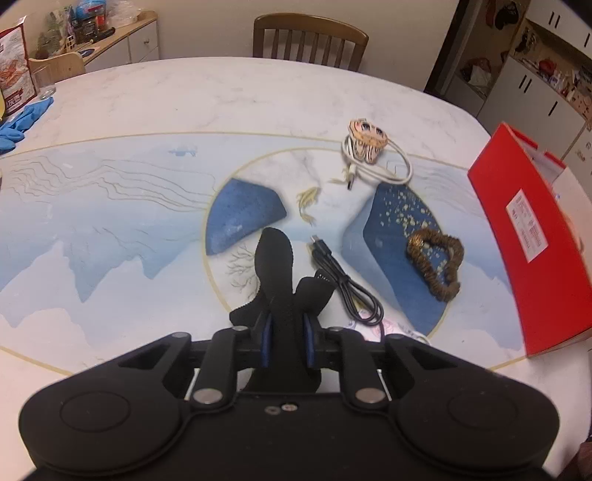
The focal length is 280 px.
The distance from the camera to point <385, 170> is 30.3 cm.
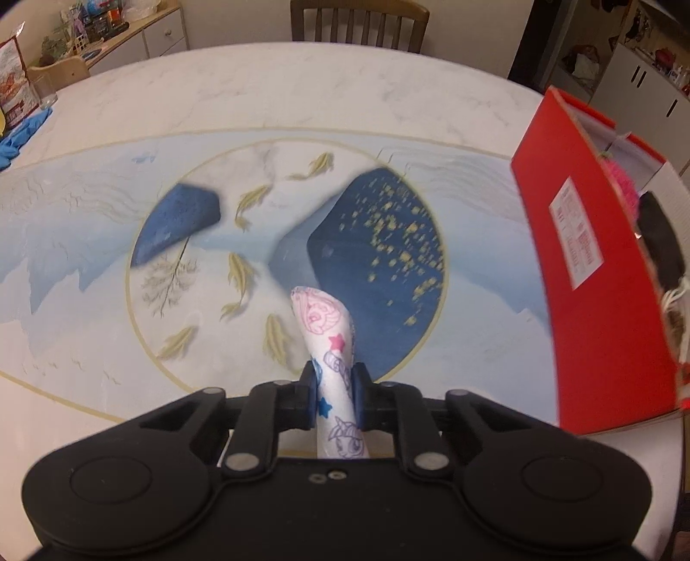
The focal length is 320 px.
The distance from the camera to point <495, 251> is 23.0 cm.
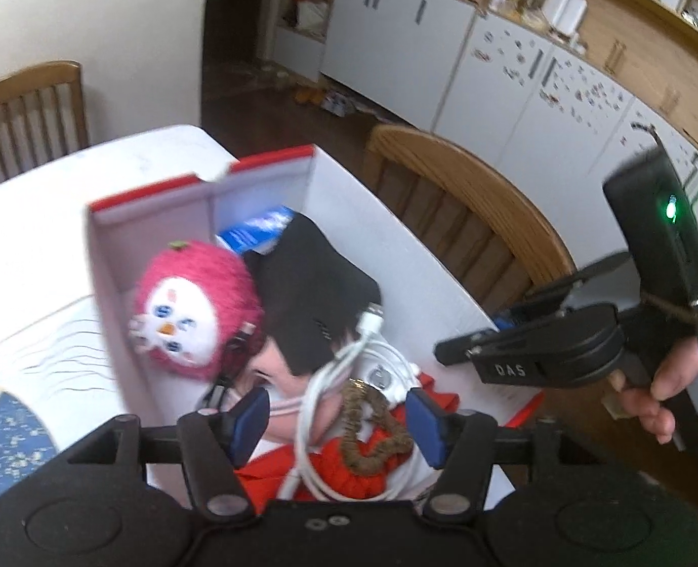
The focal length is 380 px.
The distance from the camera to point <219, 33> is 220.6 cm.
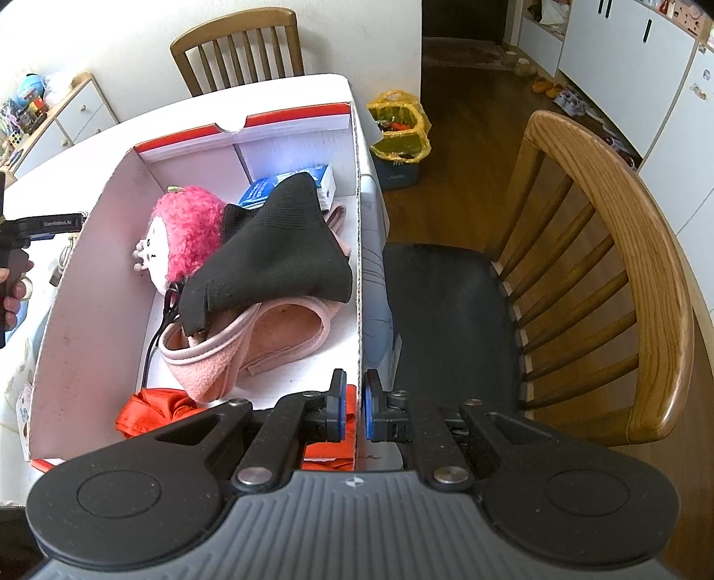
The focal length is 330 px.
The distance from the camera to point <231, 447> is 7.4 cm.
